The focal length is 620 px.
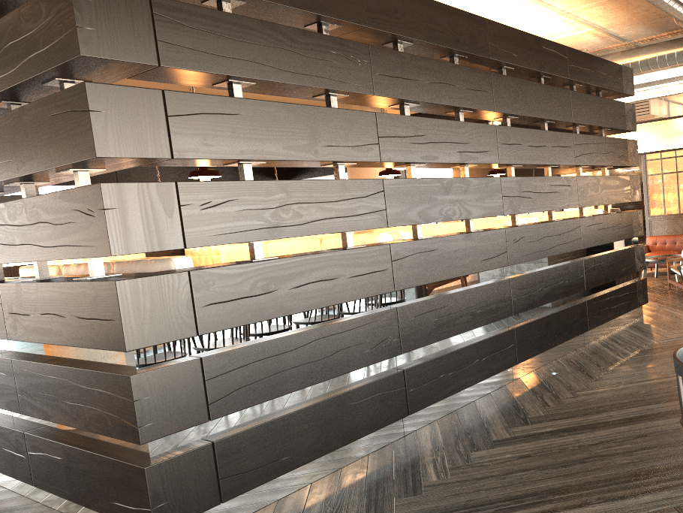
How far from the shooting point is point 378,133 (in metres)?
3.78

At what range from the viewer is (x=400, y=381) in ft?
12.6

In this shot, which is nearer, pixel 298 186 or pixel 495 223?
pixel 298 186

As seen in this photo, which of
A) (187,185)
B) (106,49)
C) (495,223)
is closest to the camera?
(106,49)

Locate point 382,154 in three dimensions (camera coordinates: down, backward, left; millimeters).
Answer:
(-603, -3797, -240)

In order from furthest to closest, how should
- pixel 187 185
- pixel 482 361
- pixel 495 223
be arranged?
pixel 495 223 > pixel 482 361 > pixel 187 185

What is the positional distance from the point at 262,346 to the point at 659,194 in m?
10.7

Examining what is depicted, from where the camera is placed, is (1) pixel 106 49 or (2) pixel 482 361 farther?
(2) pixel 482 361

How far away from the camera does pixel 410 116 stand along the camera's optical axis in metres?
3.97

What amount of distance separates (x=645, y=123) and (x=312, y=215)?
30.5 feet

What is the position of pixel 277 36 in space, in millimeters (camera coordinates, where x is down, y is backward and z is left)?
(-1091, -3360, 297)

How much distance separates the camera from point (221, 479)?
3.09 metres

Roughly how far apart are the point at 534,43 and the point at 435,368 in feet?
9.22

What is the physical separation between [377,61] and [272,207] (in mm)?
1161

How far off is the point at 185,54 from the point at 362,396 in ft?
6.31

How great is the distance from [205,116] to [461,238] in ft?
6.12

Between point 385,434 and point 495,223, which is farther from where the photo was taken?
point 495,223

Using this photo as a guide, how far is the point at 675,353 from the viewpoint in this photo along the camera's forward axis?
84.1 inches

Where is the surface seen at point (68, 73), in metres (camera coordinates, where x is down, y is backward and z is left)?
(-0.76, -3.08, 1.09)

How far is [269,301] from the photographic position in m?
3.28

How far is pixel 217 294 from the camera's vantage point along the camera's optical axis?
310cm

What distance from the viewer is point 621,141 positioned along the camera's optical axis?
6.04 metres

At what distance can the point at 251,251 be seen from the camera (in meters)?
3.40
